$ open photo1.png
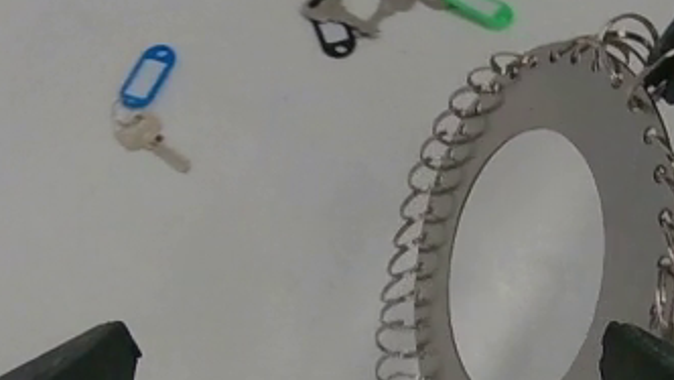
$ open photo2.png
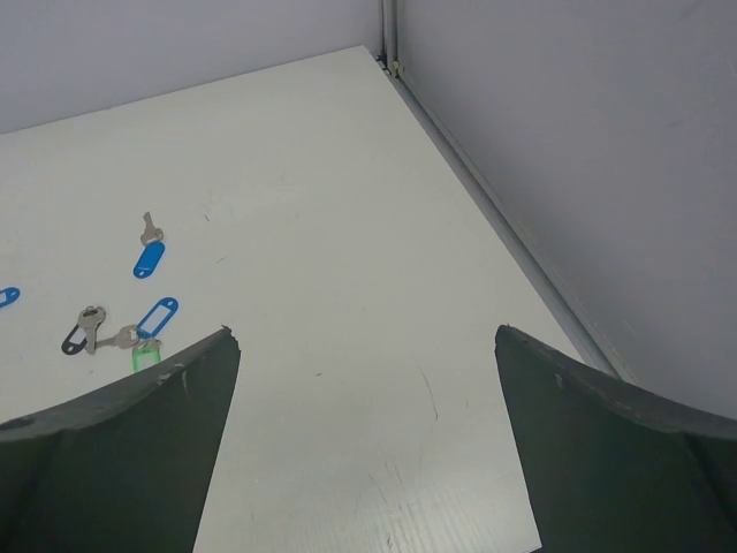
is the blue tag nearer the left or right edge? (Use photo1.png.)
Left.
